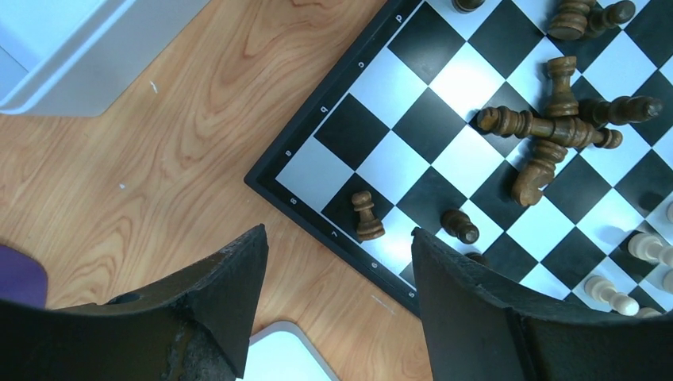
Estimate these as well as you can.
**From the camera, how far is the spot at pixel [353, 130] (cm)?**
Roughly 19.5 cm from the viewpoint.

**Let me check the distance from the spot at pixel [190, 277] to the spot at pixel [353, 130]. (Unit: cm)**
Roughly 12.9 cm in a straight line.

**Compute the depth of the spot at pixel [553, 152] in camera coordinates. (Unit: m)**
The camera is 0.187 m from the spot at pixel [553, 152].

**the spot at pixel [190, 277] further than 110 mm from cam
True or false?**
false

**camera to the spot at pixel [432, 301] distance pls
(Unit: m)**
I'd say 0.115 m.

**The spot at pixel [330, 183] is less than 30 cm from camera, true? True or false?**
true

